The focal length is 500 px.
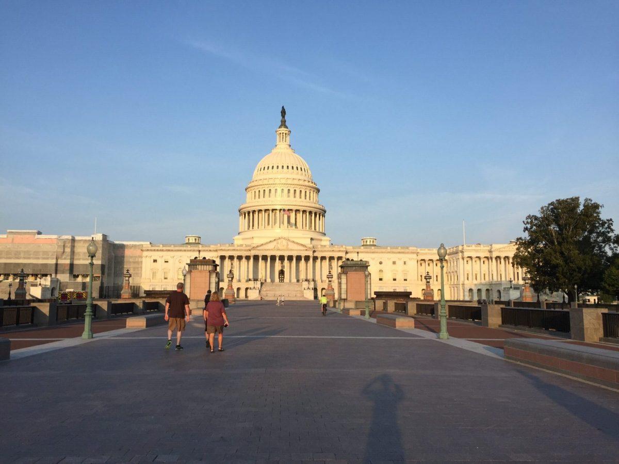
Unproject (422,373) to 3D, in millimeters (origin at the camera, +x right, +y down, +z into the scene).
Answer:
(2805, 3511, 12516)

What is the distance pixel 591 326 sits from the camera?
20234mm

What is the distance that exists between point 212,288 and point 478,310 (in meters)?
28.6

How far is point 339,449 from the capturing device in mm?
6574

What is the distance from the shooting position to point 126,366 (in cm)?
1322

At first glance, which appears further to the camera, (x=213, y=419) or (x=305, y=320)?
(x=305, y=320)

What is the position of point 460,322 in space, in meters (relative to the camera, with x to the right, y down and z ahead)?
(9.99, 6.01, 33.19)

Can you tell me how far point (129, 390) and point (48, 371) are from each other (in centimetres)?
355

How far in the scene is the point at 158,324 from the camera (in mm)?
30656

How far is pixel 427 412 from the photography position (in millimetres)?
8508

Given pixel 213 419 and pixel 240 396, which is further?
pixel 240 396

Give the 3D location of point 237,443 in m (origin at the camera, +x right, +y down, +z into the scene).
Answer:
(-0.97, 2.84, 6.76)

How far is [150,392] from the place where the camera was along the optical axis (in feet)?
32.5

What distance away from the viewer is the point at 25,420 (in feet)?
25.7

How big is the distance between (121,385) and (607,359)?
1045 cm

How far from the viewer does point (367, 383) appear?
11008 mm

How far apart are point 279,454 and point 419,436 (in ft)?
6.88

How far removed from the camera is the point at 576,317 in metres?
20.8

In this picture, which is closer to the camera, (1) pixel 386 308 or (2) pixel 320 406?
(2) pixel 320 406

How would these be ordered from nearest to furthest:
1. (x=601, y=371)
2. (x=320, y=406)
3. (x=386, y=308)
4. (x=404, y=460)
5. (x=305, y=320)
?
(x=404, y=460) < (x=320, y=406) < (x=601, y=371) < (x=305, y=320) < (x=386, y=308)

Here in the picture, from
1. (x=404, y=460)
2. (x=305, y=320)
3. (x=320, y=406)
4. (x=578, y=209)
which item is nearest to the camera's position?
(x=404, y=460)

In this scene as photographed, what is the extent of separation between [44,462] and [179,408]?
2809 mm

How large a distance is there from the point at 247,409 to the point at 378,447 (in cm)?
278
